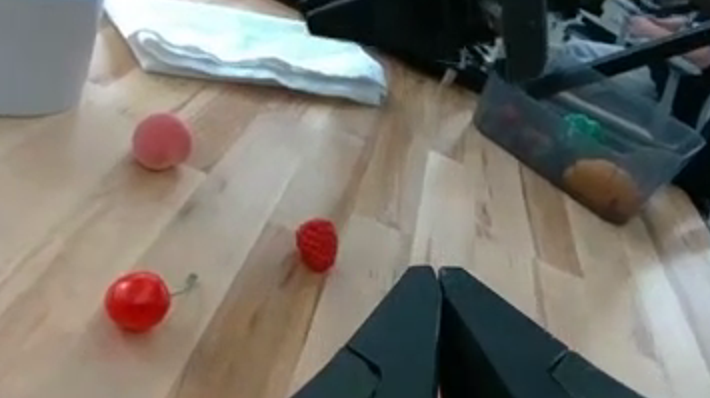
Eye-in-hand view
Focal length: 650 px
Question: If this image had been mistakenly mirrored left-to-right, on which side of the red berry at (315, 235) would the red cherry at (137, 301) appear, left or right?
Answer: Right.

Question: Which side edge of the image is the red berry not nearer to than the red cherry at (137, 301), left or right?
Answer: Left.

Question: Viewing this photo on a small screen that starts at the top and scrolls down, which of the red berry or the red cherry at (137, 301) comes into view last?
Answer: The red cherry.

